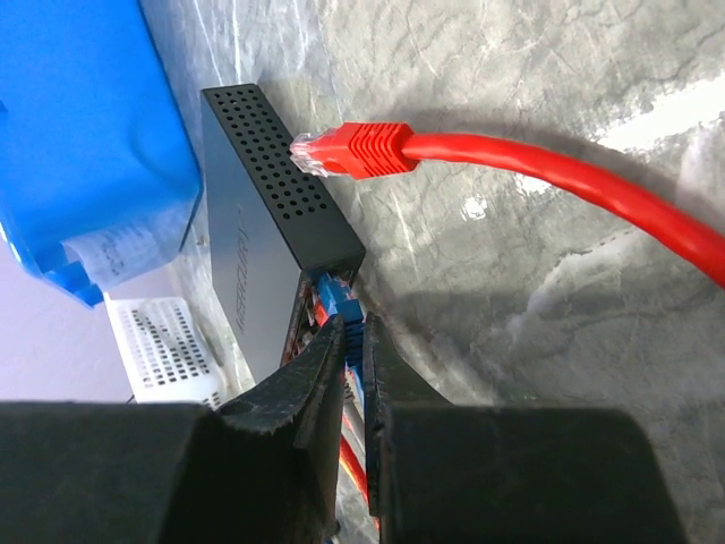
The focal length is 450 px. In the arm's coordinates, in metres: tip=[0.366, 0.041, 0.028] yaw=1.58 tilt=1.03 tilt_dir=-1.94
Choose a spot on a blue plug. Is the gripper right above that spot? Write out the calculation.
Blue plug: pixel (337, 299)
Going straight down, the gripper lands at: (396, 308)
Error right in the image ≈ -0.006 m
Error up in the image ≈ 0.008 m
Image right, in the arm's axes = (cos(yaw), sin(yaw)) = (cos(1.58), sin(1.58)) = (-0.009, 1.000)
Image up, in the arm's axes = (-sin(yaw), cos(yaw)) = (-1.000, -0.009)
Move = error right * image right + error up * image up = -0.006 * (-0.009, 1.000) + 0.008 * (-1.000, -0.009) = (-0.008, -0.006) m
New position = tip + move = (0.366, 0.041) + (-0.008, -0.006) = (0.358, 0.035) m
Length of the move = sqrt((-0.008)^2 + (-0.006)^2) = 0.010 m
Lined up (within 0.02 m)? 0.010 < 0.02, so yes
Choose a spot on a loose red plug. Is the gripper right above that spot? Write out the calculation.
Loose red plug: pixel (346, 151)
Going straight down, the gripper lands at: (396, 308)
Error right in the image ≈ -0.003 m
Error up in the image ≈ 0.058 m
Image right, in the arm's axes = (cos(yaw), sin(yaw)) = (cos(1.58), sin(1.58)) = (-0.009, 1.000)
Image up, in the arm's axes = (-sin(yaw), cos(yaw)) = (-1.000, -0.009)
Move = error right * image right + error up * image up = -0.003 * (-0.009, 1.000) + 0.058 * (-1.000, -0.009) = (-0.058, -0.004) m
New position = tip + move = (0.366, 0.041) + (-0.058, -0.004) = (0.308, 0.037) m
Length of the move = sqrt((-0.058)^2 + (-0.004)^2) = 0.058 m
Lined up (within 0.02 m)? 0.058 >= 0.02, so no
